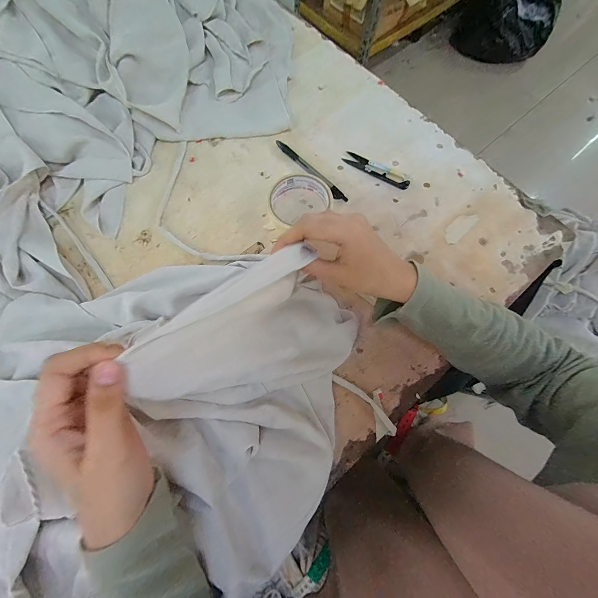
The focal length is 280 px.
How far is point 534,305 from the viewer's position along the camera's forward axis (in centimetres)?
59.7

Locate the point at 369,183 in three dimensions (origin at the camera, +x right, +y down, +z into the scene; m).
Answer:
(0.102, -0.167, 0.407)

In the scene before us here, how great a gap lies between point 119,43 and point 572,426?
0.716 m

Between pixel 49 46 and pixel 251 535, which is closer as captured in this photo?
pixel 251 535

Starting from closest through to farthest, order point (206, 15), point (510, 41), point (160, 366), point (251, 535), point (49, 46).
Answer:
point (160, 366)
point (251, 535)
point (49, 46)
point (206, 15)
point (510, 41)

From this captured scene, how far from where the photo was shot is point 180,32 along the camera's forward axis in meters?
0.427

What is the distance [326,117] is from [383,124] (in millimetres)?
90

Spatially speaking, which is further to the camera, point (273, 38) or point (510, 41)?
point (510, 41)

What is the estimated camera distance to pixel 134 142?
40.4 cm

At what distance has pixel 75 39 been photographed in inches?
15.15

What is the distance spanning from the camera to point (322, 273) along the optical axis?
26.3 centimetres

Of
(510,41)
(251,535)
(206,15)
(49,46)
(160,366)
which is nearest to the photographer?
(160,366)

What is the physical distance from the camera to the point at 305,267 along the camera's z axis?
263mm

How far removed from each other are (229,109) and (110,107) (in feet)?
0.542

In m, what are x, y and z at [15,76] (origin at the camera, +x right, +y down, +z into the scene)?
(-0.367, -0.289, 0.365)

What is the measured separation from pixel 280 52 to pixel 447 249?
421mm

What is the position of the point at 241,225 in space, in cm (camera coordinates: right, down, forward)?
(-8.0, -10.4, 39.4)

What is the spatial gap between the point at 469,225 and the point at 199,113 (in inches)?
16.73

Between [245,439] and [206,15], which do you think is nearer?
[245,439]

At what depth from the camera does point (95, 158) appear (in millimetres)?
389

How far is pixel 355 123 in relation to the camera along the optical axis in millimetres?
440

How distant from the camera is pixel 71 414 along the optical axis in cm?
17.0

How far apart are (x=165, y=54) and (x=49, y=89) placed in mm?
166
